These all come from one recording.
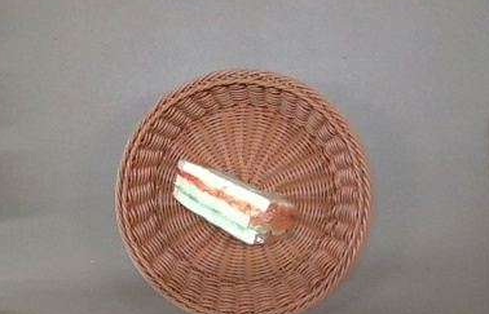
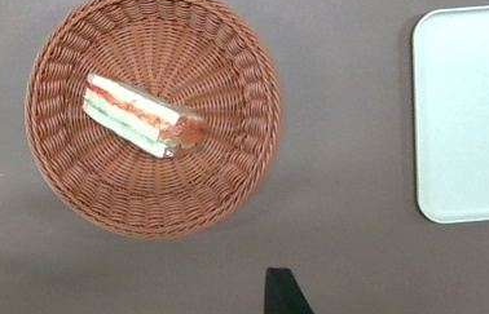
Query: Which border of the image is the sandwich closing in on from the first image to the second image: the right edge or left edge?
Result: left edge
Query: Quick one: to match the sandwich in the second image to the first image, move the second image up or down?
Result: down
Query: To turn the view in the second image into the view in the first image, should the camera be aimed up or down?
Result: up
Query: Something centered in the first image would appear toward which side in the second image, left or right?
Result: left
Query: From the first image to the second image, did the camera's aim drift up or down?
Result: down
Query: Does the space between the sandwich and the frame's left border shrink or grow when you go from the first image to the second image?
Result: shrink
